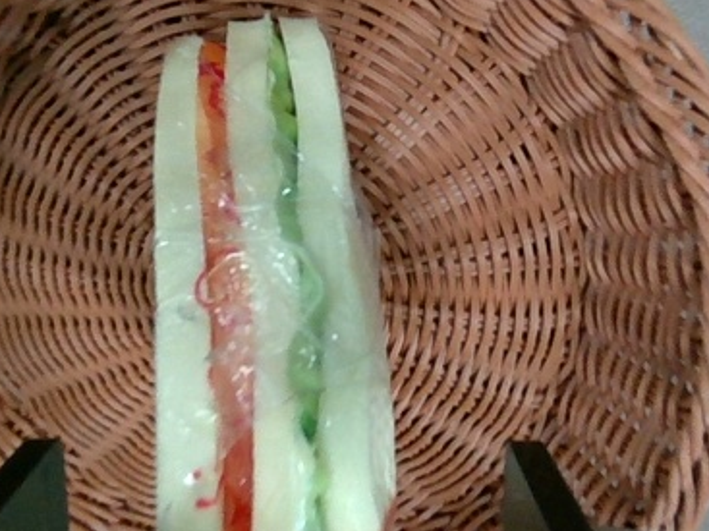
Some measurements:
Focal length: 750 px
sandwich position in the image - <269, 340>
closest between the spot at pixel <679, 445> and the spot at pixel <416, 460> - the spot at pixel <679, 445>
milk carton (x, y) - can't see any milk carton
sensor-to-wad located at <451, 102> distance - no wad in this image
